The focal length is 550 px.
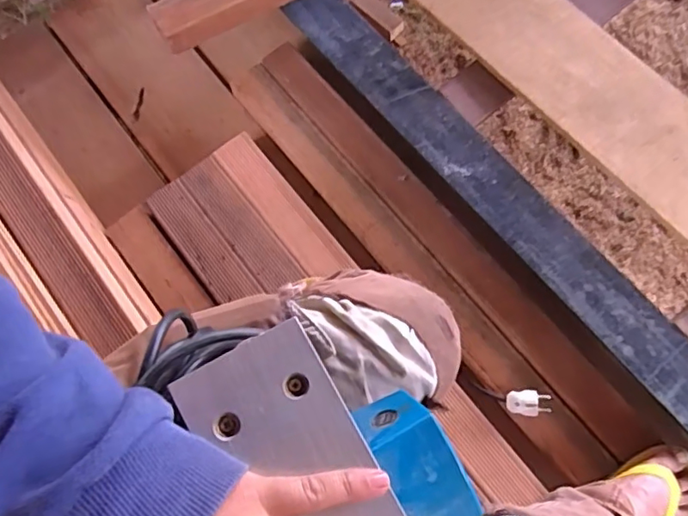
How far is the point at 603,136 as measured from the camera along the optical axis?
86.7 cm

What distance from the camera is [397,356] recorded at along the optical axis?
40.4cm

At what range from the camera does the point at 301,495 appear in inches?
10.26

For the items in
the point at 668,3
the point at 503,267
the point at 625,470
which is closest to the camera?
the point at 625,470

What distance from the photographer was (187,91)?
103.4 centimetres

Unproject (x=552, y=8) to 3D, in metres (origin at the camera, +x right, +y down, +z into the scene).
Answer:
(0.353, -0.423, 0.937)

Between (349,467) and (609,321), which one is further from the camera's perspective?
(609,321)

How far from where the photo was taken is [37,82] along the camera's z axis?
110.7 cm

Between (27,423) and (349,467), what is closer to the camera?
(27,423)

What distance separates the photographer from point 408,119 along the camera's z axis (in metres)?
0.897

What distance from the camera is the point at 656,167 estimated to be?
0.835 metres

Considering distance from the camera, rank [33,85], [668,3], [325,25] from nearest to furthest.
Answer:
[325,25]
[33,85]
[668,3]

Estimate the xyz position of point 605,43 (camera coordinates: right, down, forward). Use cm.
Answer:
(43.6, -35.9, 92.5)

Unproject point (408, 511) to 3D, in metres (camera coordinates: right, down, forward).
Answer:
(0.034, 0.135, 0.294)

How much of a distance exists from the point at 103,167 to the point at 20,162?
0.516ft

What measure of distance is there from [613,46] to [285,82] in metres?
0.561

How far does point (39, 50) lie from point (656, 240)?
178.0 cm

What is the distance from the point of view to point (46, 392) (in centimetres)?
24.8

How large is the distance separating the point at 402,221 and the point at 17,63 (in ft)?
2.720

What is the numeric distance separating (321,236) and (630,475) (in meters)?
0.550

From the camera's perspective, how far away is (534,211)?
0.855 meters

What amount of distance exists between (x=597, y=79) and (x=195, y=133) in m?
0.699

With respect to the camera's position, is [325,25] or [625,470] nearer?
[625,470]
